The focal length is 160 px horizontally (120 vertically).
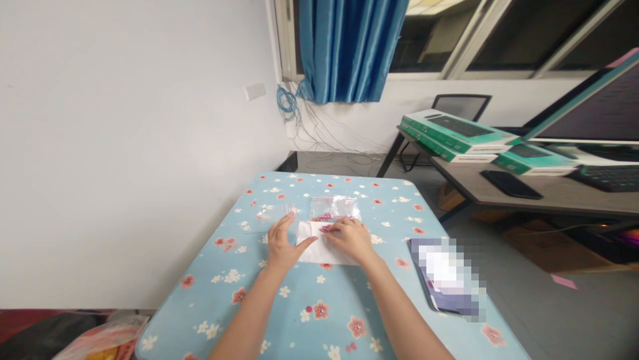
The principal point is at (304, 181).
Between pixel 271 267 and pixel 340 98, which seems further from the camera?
pixel 340 98

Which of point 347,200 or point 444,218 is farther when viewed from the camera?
point 444,218

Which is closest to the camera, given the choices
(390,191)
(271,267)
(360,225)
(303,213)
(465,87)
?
(271,267)

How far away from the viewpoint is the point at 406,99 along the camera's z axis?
1608mm

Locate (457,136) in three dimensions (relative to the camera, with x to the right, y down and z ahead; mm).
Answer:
(598, -232, 625)

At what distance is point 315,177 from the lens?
62.5 centimetres

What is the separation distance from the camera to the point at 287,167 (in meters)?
1.337

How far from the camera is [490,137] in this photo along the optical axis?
576 mm

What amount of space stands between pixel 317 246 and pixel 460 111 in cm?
211.5

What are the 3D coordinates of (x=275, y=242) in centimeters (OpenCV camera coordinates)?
(-5.8, 16.0, 30.9)

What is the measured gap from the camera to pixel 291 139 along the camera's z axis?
6.500 feet

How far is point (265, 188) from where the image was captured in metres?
0.577

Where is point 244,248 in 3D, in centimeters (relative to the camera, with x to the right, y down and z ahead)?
(-14.8, 21.7, 38.6)

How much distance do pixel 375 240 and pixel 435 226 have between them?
0.595ft

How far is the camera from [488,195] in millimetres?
440

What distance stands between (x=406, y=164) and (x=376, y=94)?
1.003 m

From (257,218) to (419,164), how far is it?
177.8 centimetres

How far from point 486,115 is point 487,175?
157.0cm

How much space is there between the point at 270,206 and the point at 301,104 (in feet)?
5.400

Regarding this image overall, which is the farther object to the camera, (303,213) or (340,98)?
(340,98)

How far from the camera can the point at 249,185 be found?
59.7 cm

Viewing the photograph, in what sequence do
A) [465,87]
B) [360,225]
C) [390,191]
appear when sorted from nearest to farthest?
1. [360,225]
2. [390,191]
3. [465,87]

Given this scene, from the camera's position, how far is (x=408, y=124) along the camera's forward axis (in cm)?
88.1
